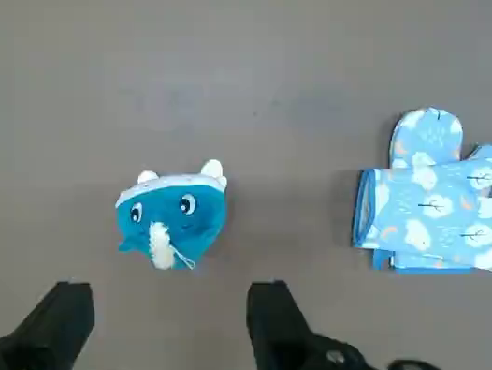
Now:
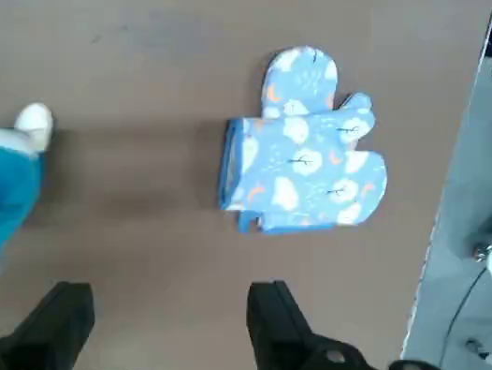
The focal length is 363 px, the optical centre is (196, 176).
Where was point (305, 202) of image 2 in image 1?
[438, 244]
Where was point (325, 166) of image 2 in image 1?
[457, 211]
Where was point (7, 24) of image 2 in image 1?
[197, 106]
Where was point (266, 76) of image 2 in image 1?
[393, 133]
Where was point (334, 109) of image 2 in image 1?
[461, 159]
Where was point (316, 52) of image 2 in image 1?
[439, 112]
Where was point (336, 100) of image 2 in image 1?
[463, 152]
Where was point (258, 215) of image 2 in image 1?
[391, 255]
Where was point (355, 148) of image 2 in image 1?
[488, 195]
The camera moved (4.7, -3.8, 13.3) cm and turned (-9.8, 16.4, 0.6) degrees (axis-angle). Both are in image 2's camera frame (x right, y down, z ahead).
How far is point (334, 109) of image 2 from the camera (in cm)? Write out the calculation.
Match in image 1: (461, 159)
Lens distortion: small
Without the rotation = (461, 159) rotated by (9.8, -16.4, -0.6) degrees = (329, 100)
Shift in y = 100 − 109 = -9 px, too small to triangulate
Estimated depth ≈ 52.3 cm
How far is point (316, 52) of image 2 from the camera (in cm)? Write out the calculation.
Match in image 1: (439, 112)
Lens distortion: small
Without the rotation = (439, 112) rotated by (9.8, -16.4, -0.6) degrees = (315, 56)
Shift in y = 56 − 52 = 4 px, too small to triangulate
Estimated depth ≈ 47.0 cm
